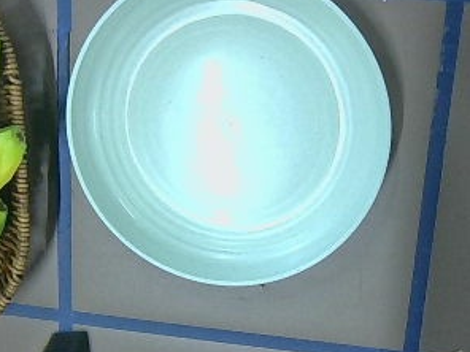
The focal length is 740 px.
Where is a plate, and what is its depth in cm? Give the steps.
Position in the image: (227, 103)
Edge pixels: (67, 122), (389, 122)
Span in the image = 389 - 67 = 322 px
Real span ≈ 19.4 cm
Depth = focal length × real span / span in the image = 740 × 19.4 / 322 = 44.6 cm
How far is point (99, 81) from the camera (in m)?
0.452
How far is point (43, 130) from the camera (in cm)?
48.5
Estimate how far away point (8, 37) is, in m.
0.472
